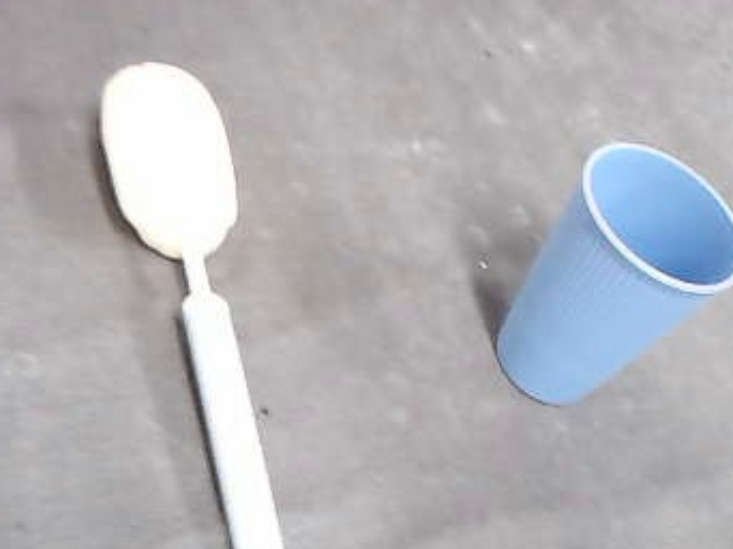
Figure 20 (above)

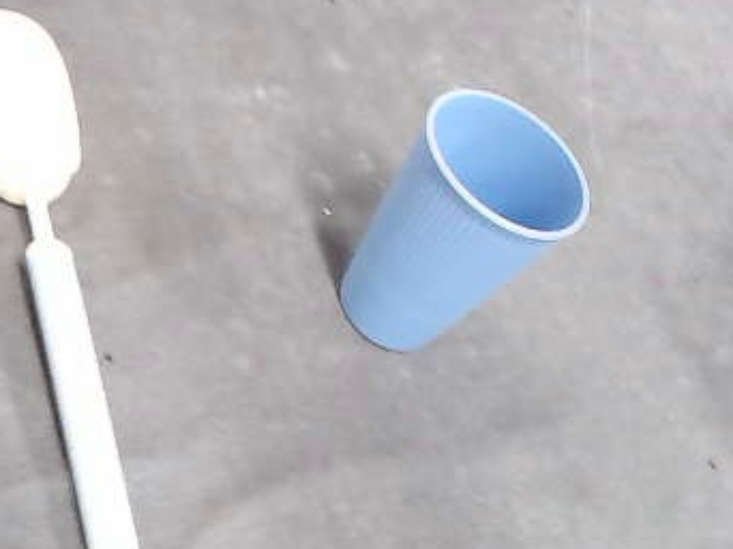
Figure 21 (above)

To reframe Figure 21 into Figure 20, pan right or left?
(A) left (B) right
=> (A) left
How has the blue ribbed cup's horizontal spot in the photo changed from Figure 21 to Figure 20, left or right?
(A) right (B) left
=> (A) right
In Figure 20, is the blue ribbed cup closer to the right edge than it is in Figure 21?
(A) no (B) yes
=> (B) yes
